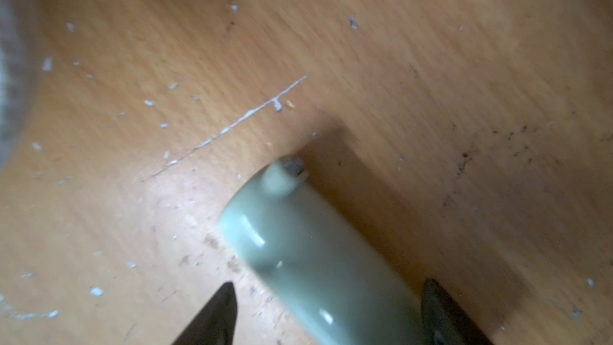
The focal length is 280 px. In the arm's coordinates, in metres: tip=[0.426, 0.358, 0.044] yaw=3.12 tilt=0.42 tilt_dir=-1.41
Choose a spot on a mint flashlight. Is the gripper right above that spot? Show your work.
Mint flashlight: pixel (307, 256)
Spot straight below the gripper: (324, 254)
Error right in the image ≈ -0.004 m
Error up in the image ≈ 0.014 m
Image right, in the arm's axes = (cos(yaw), sin(yaw)) = (cos(3.12), sin(3.12)) = (-1.000, 0.022)
Image up, in the arm's axes = (-sin(yaw), cos(yaw)) = (-0.022, -1.000)
Move = error right × image right + error up × image up = -0.004 × (-1.000, 0.022) + 0.014 × (-0.022, -1.000) = (0.004, -0.014) m
Goal = tip + move = (0.426, 0.358) + (0.004, -0.014) = (0.430, 0.344) m
Distance to move = √(0.004² + (-0.014)²) = 0.015 m
Lined up (within 0.02 m)? 0.015 < 0.02, so yes
